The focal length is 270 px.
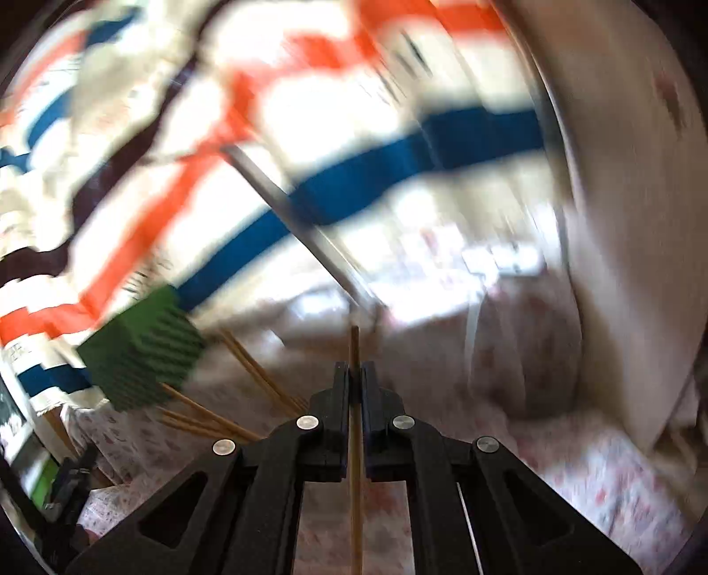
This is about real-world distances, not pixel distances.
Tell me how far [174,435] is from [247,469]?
0.428 m

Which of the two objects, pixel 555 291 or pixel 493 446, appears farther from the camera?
pixel 555 291

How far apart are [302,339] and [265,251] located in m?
0.141

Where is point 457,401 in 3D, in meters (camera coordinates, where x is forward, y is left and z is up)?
(0.327, -0.139, -0.138)

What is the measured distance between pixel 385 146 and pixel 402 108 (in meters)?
0.046

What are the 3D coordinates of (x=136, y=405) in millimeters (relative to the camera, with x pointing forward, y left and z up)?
(293, 334, -164)

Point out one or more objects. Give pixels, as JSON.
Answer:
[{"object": "single wooden chopstick", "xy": [355, 464]}]

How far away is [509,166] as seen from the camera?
21.2 centimetres

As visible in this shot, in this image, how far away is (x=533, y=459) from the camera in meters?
0.209

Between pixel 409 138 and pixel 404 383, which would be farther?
pixel 404 383

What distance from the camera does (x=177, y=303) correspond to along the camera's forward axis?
37.6 cm

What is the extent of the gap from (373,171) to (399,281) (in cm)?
15.7

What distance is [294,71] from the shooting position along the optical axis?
188 mm

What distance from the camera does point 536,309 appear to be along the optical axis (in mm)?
278

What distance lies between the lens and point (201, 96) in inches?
9.25

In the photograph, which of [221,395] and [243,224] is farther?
[243,224]

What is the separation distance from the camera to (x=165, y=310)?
0.339 meters

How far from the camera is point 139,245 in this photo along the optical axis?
1.166ft
